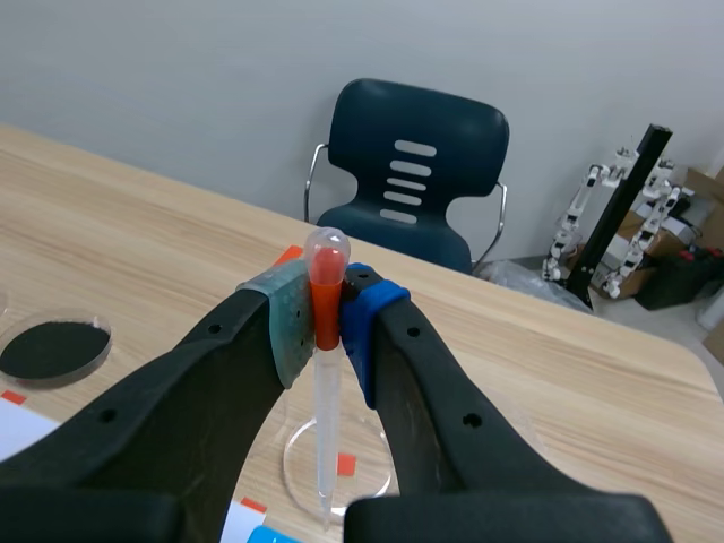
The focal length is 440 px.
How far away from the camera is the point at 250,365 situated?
0.290 ft

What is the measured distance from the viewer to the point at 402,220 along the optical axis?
1.27 metres

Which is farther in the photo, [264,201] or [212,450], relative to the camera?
[264,201]

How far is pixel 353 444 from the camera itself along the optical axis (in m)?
0.37

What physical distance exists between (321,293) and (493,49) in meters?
1.30

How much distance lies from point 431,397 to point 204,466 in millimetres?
42

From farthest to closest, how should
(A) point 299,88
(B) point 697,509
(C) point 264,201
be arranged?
(C) point 264,201 → (A) point 299,88 → (B) point 697,509

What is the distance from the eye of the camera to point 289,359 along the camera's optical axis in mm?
105

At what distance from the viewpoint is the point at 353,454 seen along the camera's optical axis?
0.36 meters

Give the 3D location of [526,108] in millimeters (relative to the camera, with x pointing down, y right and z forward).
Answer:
(-500, 490, 1366)

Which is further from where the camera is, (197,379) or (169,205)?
(169,205)

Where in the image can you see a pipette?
[325, 425]

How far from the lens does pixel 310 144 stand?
120.5 centimetres

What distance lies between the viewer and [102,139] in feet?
3.47

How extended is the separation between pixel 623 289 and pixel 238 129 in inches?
65.73

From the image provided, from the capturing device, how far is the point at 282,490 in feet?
1.09

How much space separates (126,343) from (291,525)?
0.23 meters

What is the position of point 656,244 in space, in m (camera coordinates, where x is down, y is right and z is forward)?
(-0.097, 1.160, 1.763)
